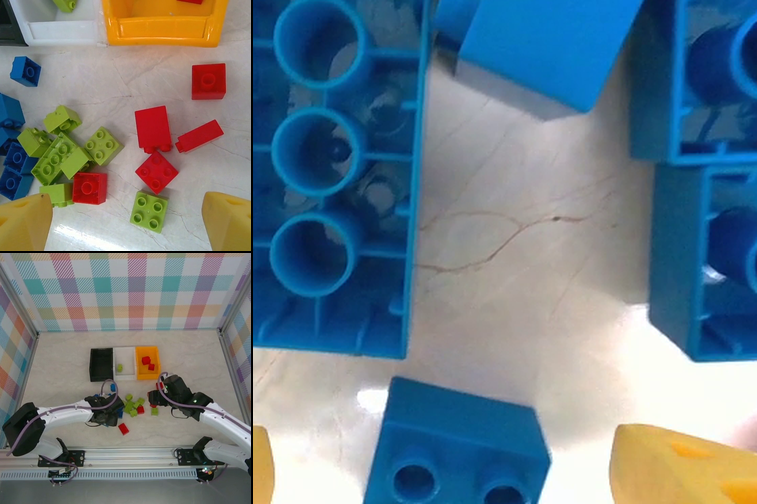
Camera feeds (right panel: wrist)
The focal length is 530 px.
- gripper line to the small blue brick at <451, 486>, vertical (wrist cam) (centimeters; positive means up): -0.8
